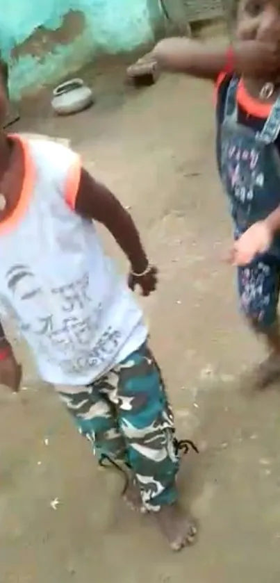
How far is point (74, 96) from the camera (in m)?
3.449
